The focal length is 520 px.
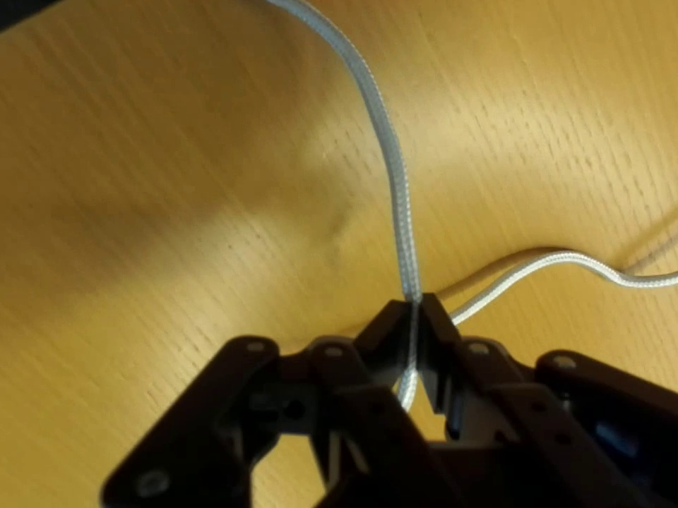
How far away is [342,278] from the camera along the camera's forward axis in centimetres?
23.4

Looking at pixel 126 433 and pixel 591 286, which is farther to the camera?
pixel 591 286

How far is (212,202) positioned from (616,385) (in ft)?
0.50

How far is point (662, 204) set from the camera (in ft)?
0.88

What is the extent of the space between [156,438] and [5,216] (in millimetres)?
140

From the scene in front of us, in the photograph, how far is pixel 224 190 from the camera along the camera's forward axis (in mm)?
206

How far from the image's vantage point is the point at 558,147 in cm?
24.3

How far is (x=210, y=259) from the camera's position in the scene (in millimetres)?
213

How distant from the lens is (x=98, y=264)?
203mm

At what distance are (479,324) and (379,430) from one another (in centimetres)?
18.3

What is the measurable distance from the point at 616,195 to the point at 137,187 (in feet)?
0.73

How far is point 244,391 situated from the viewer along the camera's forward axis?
11.0 cm

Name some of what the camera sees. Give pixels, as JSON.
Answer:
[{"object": "white braided rope", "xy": [395, 162]}]

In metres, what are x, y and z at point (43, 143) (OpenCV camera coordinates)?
(-0.108, -0.040, 0.184)

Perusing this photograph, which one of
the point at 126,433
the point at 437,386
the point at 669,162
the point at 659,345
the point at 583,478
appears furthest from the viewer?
the point at 659,345

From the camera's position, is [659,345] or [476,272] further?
[659,345]

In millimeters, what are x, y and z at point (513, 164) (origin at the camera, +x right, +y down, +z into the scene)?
(79, -41, 239)

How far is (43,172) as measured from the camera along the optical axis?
187mm
